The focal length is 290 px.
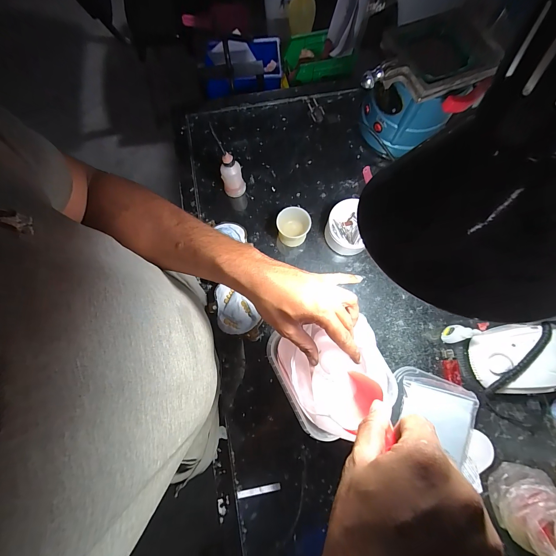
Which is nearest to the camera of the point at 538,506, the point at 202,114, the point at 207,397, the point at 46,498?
the point at 46,498

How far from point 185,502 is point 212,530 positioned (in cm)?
14.1

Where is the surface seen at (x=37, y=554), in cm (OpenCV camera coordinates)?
(-11.4, 13.1, 13.5)

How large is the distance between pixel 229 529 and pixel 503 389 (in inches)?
43.35

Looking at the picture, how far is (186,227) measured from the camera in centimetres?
32.4

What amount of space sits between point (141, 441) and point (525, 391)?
55.1cm

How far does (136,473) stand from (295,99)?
2.284 ft

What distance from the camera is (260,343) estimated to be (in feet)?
1.716

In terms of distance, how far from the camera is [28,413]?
13.9 centimetres

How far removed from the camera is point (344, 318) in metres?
0.334

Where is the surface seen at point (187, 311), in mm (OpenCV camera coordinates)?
(-101, 38, 320)

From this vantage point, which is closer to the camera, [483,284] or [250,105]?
[483,284]

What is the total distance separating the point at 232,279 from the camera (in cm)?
31.3

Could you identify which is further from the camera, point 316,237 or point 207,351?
point 316,237

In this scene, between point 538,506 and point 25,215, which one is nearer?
point 25,215

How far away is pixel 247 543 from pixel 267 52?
1.081m

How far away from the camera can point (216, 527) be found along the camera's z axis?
1061 mm

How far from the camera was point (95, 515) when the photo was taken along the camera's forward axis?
17.0cm

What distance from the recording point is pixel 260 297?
1.017 feet

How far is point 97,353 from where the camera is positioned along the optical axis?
0.612 ft

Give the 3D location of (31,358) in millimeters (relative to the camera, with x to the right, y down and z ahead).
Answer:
(-127, 42, 147)

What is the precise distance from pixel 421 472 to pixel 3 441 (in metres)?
0.202

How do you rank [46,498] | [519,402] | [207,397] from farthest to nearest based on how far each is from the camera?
[519,402] → [207,397] → [46,498]
